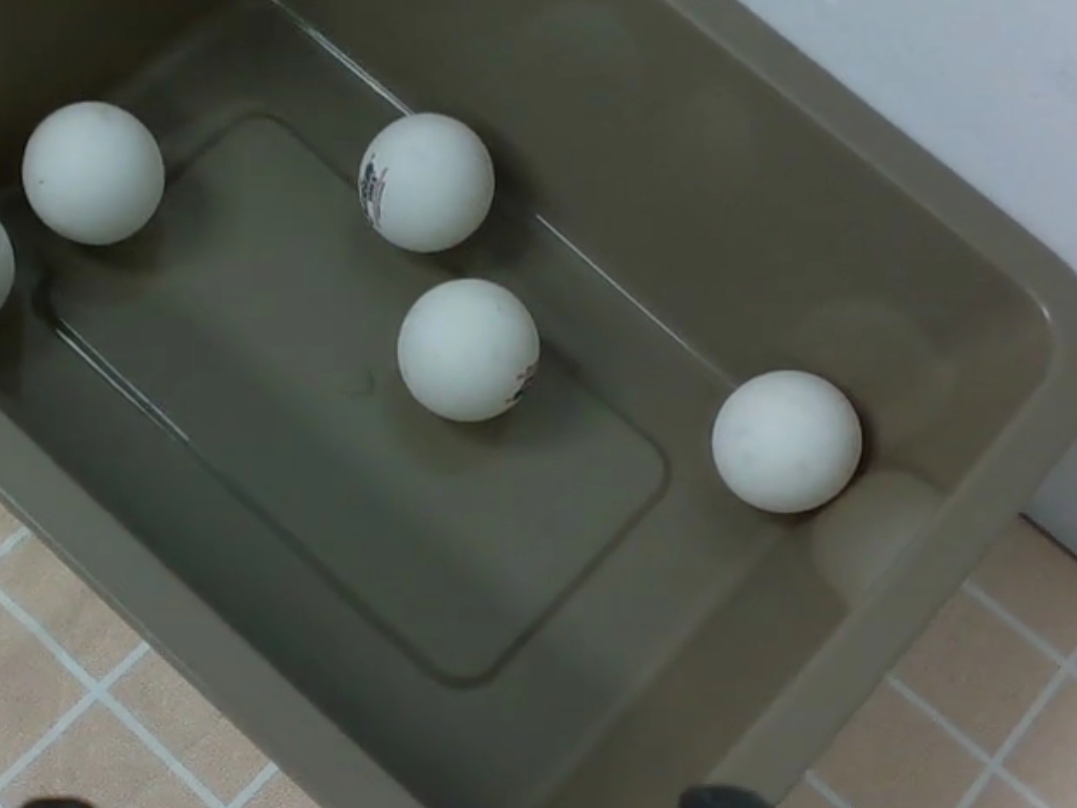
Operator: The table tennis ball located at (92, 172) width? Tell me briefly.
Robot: Around 4.0cm, I'd say.
